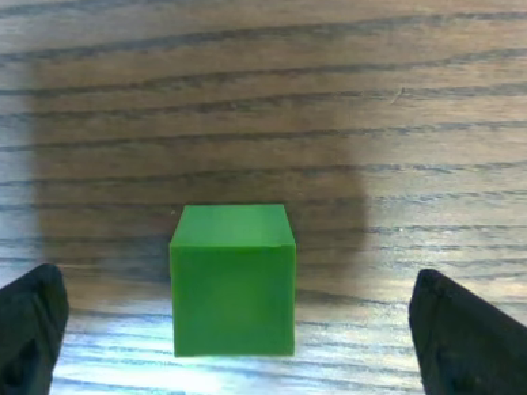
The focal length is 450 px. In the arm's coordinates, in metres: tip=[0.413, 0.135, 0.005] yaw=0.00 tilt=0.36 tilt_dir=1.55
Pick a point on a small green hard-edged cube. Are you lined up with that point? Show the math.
Small green hard-edged cube: at (232, 243)
Going straight down, the gripper lands at: (236, 291)
Gap right in the picture ≈ -0.001 m
Gap up in the picture ≈ 0.012 m
Picture right, in the arm's axes = (cos(yaw), sin(yaw)) = (cos(0.00), sin(0.00)) = (1.000, 0.000)
Picture up, in the arm's axes = (-sin(yaw), cos(yaw)) = (0.000, 1.000)
Move = gap right * picture right + gap up * picture up = -0.001 * (1.000, 0.000) + 0.012 * (0.000, 1.000) = (-0.001, 0.012) m
Goal = tip + move = (0.413, 0.135) + (-0.001, 0.012) = (0.412, 0.147) m
Length of the move = sqrt((-0.001)^2 + 0.012^2) = 0.012 m
Lined up (within 0.02 m)? 0.012 < 0.02, so yes
